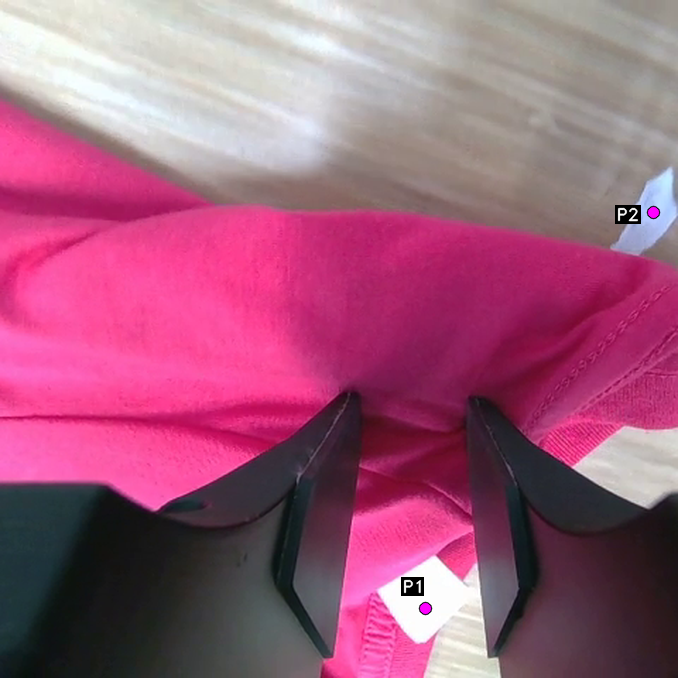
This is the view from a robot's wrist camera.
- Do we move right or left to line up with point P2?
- right
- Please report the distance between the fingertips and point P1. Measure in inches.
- 2.7 inches
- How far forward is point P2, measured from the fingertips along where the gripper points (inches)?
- 0.9 inches
